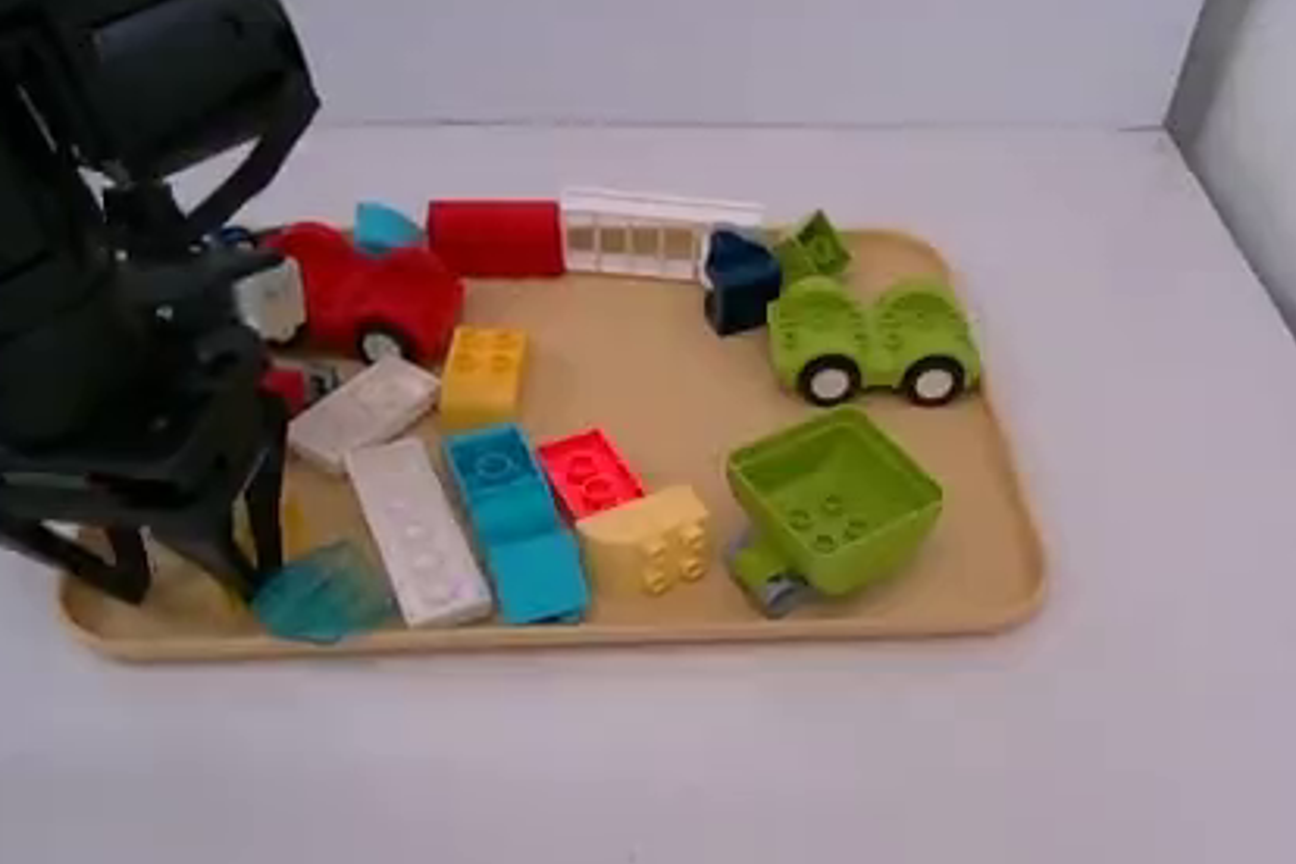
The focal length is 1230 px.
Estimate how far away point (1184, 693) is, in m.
0.472
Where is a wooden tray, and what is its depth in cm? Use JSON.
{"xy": [624, 361], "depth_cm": 57.7}
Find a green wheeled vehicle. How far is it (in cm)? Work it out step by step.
Position in the image: (840, 508)
Opposite edges: (734, 545), (919, 470)
Span in the image = √((919 - 734)² + (545 - 470)²) = 200 px
Actual span ≈ 8.0 cm
Distance from the camera = focal length × actual span / span in the image = 1230 × 8.0 / 200 = 49.2 cm
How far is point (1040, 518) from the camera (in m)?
0.531
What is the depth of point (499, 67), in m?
0.698
